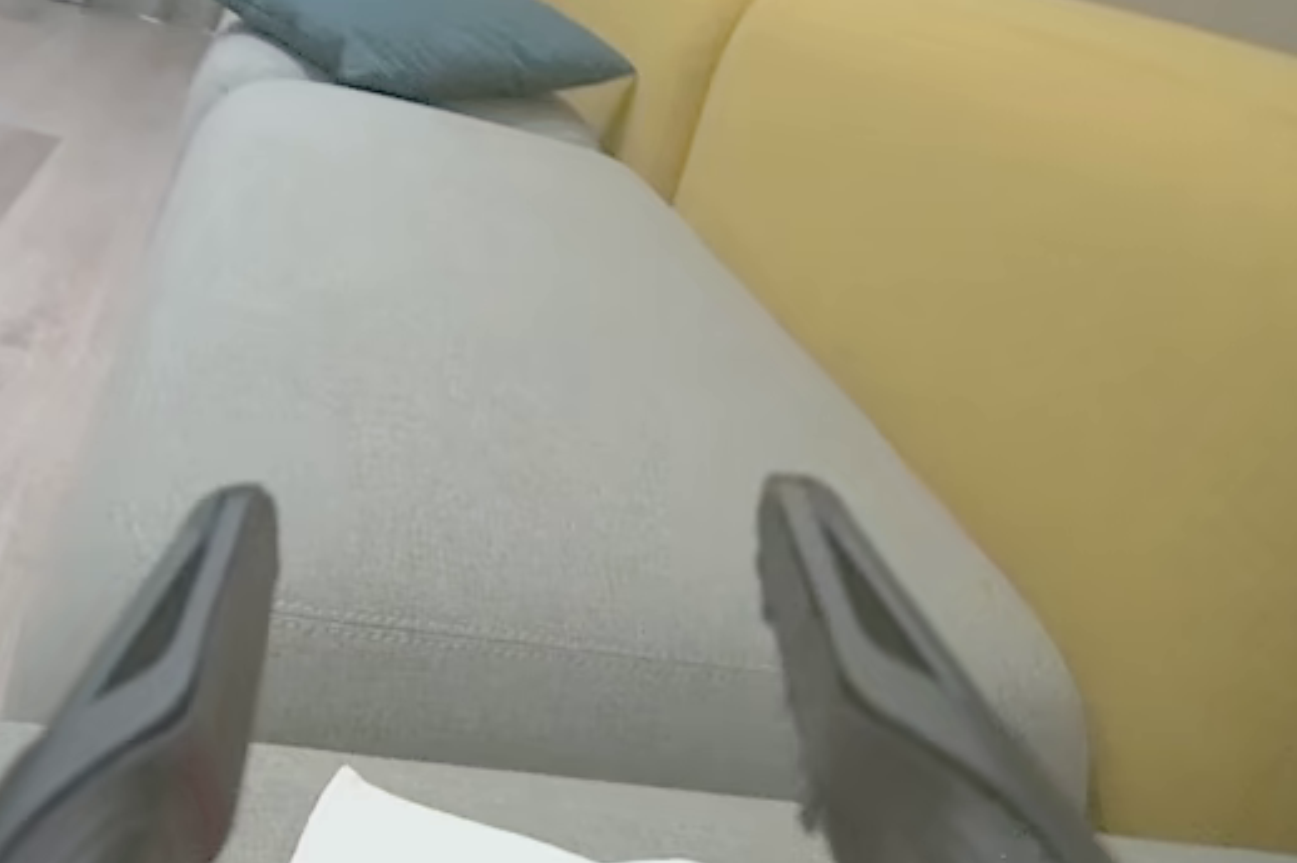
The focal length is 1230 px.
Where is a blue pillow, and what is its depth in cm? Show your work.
Position in the image: (402, 23)
Edges: (231, 10), (605, 44)
Apparent span = √((605 - 231)² + (44 - 10)²) = 376 px
Physical span ≈ 52.6 cm
Depth = focal length · physical span / apparent span = 1230 · 52.6 / 376 = 172.1 cm
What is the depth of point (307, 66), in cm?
161.4
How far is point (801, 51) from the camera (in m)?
1.337
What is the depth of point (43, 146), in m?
2.162
